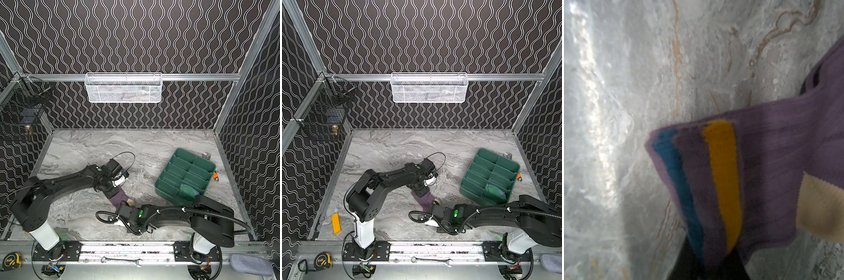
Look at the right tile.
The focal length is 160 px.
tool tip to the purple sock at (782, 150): 6.5 cm.
